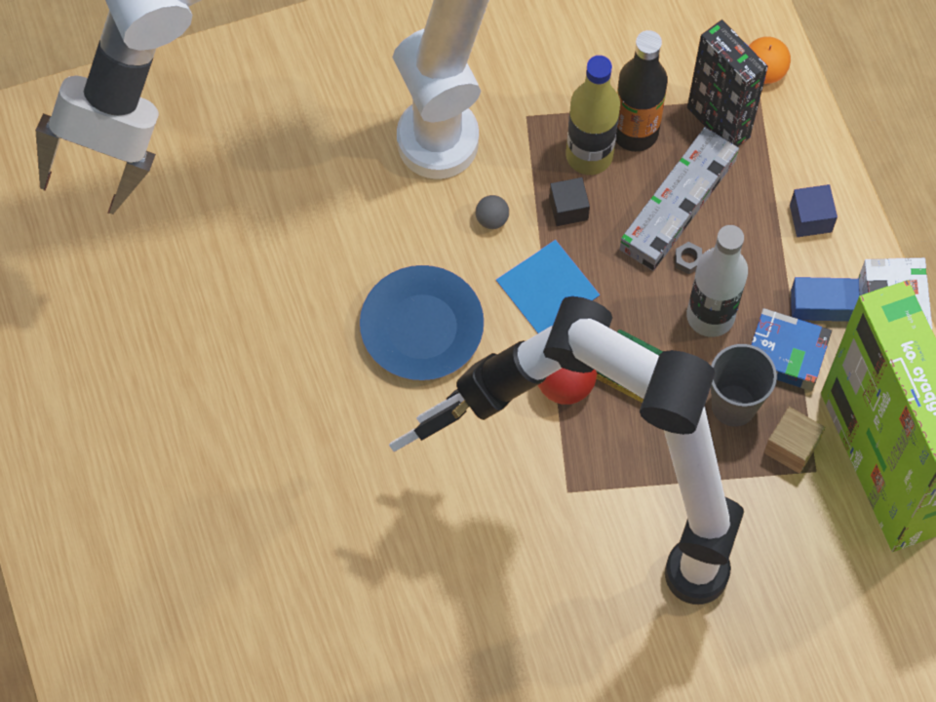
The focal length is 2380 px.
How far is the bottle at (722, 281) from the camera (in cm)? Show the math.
Physical size ~ 5.7 cm
Endpoints: (696, 275), (743, 286)
Size in the image = sqrt((743 - 696)**2 + (286 - 275)**2) = 48 px
Distance from the camera = focal length * physical size / size in the image = 2380 * 5.7 / 48 = 282.6 cm
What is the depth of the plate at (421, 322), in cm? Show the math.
Physical size ~ 15.1 cm
Endpoints: (360, 322), (484, 322)
Size in the image = 484 - 360 = 124 px
Distance from the camera = focal length * physical size / size in the image = 2380 * 15.1 / 124 = 289.8 cm
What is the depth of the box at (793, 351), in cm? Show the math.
Physical size ~ 8.6 cm
Endpoints: (754, 339), (822, 360)
Size in the image = sqrt((822 - 754)**2 + (360 - 339)**2) = 71 px
Distance from the camera = focal length * physical size / size in the image = 2380 * 8.6 / 71 = 288.3 cm
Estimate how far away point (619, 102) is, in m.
2.88
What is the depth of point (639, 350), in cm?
238.4
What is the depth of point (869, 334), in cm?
262.3
